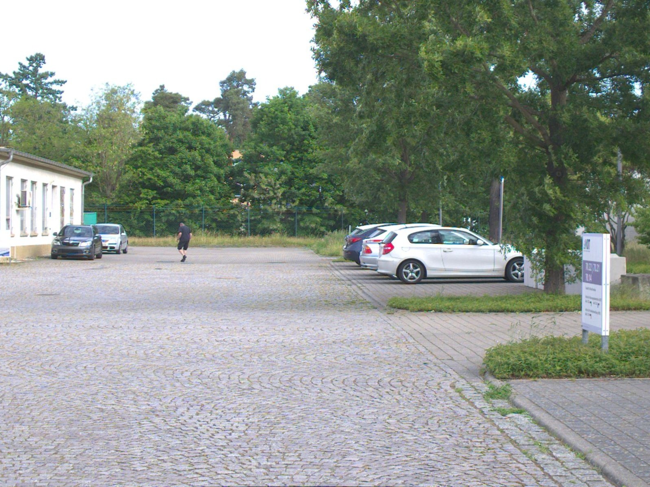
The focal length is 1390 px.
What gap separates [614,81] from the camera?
2624cm

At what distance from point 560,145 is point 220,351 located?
33.7 feet

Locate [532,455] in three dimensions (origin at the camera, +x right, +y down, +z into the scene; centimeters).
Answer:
(134, 136, 902)

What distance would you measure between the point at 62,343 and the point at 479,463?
9.51 metres

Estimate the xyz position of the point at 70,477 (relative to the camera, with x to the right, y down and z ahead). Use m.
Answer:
(-1.55, 1.41, 8.45)

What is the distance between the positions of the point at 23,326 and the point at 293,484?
1266 cm

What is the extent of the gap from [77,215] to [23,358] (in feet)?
177

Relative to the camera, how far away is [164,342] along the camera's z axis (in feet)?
56.5

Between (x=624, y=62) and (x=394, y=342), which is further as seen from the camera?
(x=624, y=62)

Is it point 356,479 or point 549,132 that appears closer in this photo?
point 356,479

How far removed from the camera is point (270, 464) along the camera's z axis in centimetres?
882

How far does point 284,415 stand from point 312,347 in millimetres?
5948

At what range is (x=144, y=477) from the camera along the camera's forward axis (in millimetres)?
8327

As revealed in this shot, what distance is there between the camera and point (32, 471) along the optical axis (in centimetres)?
861

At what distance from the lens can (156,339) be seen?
1789 centimetres

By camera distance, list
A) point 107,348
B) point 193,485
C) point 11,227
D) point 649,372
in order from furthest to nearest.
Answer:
point 11,227 → point 107,348 → point 649,372 → point 193,485

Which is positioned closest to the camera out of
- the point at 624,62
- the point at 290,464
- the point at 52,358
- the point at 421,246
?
the point at 290,464

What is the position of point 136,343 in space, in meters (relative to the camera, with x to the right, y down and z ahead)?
(-2.33, 1.23, 17.19)

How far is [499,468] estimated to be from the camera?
860cm

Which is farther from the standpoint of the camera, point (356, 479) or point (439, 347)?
point (439, 347)

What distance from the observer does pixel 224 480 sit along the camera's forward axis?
322 inches

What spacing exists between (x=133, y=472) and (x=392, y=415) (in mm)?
3050

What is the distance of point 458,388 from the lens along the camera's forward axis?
41.3 feet
